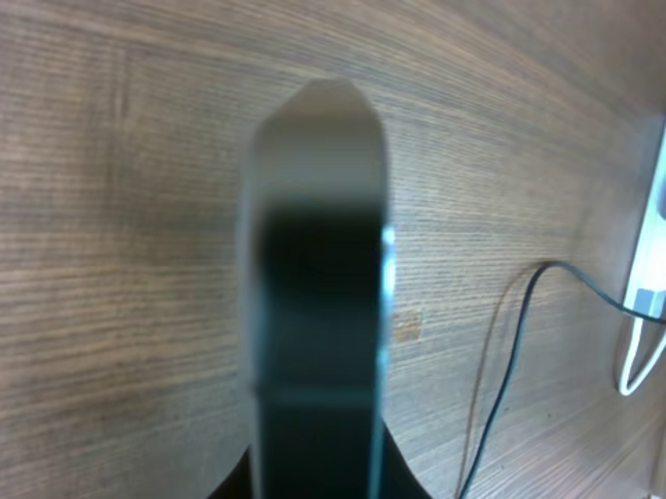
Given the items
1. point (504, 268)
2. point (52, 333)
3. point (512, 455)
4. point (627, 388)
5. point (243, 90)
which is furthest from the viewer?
point (627, 388)

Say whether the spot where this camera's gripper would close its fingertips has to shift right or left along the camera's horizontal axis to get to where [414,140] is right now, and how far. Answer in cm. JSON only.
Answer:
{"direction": "right", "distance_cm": 3.9}

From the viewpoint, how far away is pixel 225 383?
16.3cm

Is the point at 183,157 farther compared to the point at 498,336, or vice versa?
the point at 498,336

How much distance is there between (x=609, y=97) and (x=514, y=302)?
0.177m

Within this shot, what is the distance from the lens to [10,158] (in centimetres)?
11.0

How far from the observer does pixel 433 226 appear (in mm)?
226

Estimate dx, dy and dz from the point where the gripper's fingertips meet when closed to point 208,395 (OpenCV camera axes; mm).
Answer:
(-42, 18, 64)

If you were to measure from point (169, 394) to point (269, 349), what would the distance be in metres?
0.112

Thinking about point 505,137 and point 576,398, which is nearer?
point 505,137

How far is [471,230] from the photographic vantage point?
24.8 centimetres

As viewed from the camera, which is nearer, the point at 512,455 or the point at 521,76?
the point at 521,76

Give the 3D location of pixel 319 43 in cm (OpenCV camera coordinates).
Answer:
(-0.5, -7.4, 16.2)

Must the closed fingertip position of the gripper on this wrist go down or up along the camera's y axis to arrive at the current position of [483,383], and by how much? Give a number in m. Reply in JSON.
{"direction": "down", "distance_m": 0.053}

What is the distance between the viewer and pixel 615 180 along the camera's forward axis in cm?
37.7

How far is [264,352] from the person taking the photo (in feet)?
0.179

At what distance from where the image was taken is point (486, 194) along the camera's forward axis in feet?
0.826

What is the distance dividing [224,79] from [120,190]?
47mm

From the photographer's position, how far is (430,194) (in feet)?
0.720

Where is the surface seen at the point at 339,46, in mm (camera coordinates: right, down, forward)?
(2, -76, 168)

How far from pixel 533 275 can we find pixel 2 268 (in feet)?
0.972

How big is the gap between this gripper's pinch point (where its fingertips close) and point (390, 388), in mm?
141

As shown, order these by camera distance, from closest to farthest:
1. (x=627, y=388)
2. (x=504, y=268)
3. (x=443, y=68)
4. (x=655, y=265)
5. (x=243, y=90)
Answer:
(x=243, y=90)
(x=443, y=68)
(x=504, y=268)
(x=655, y=265)
(x=627, y=388)

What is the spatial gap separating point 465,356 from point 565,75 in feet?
0.618

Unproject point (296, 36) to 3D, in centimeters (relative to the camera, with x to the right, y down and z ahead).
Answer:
(-1.3, -7.4, 15.5)

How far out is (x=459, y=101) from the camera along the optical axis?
0.220 m

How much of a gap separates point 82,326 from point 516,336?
26.8 centimetres
